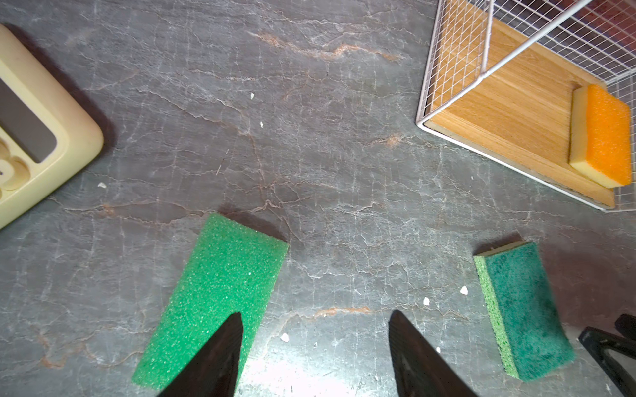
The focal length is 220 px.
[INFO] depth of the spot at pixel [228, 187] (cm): 20.3
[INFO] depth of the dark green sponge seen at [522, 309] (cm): 23.4
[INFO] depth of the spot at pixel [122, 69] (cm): 19.9
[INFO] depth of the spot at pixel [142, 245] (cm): 17.9
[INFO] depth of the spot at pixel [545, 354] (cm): 23.2
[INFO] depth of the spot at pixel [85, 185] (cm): 17.8
